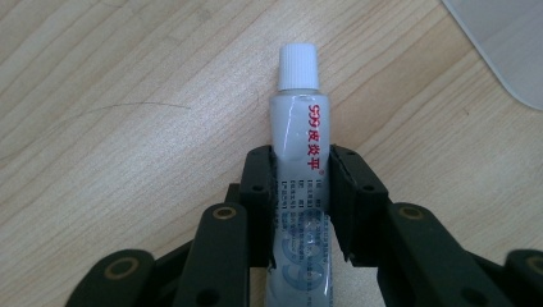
If the robot picked up the white ribbed cap @ [297, 65] and carried it over to the small white ointment tube, would it move up or down in the image?
Down.
Hey, can you tell me if the white ribbed cap @ [297, 65] is wider than 1 in?
No.
